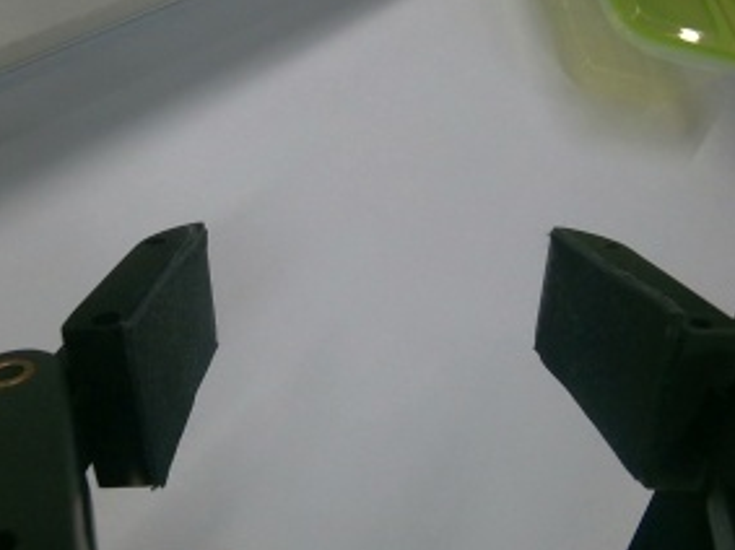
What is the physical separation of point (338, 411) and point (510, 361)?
79 mm

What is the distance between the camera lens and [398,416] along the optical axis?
207 millimetres

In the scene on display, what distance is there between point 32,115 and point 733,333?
0.225m

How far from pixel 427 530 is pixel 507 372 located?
0.238ft

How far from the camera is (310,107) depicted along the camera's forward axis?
0.836ft

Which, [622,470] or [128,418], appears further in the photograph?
[622,470]

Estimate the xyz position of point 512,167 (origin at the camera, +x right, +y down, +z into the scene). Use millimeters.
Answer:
(73, -54, 287)

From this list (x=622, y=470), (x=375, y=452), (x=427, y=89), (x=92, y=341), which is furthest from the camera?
(x=427, y=89)

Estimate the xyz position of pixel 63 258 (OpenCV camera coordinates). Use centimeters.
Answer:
(-10.3, -0.6, 18.6)

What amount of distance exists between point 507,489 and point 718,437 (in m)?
0.145

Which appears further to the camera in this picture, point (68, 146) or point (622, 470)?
point (622, 470)

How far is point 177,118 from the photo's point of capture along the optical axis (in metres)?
0.226

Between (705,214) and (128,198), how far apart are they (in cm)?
30.7

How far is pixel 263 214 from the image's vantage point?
22.2cm

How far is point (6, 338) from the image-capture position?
169 millimetres

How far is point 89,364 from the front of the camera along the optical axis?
73mm

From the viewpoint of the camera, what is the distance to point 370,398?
0.206 m

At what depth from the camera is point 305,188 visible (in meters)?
0.235

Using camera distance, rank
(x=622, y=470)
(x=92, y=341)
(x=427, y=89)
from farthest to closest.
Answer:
(x=427, y=89) > (x=622, y=470) > (x=92, y=341)

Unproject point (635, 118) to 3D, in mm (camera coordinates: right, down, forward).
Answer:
(159, -94, 344)

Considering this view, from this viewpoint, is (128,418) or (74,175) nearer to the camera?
(128,418)

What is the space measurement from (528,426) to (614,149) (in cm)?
18.0

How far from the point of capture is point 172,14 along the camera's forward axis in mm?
248
